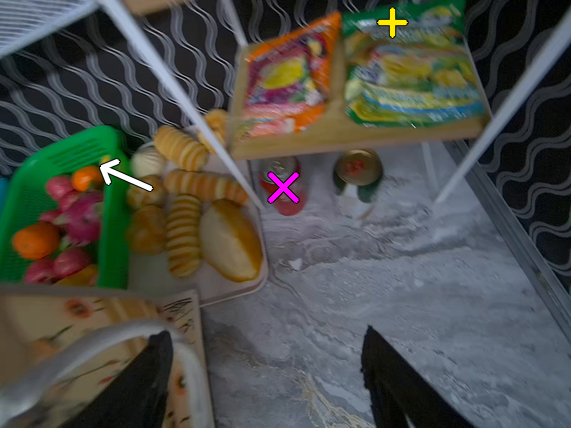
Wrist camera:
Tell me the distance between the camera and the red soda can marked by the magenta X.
Around 33.7 centimetres
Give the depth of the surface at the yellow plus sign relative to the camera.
Around 28.3 centimetres
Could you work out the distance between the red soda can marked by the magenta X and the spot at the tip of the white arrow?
Around 45.0 centimetres
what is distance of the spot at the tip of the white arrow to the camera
Around 51.0 centimetres
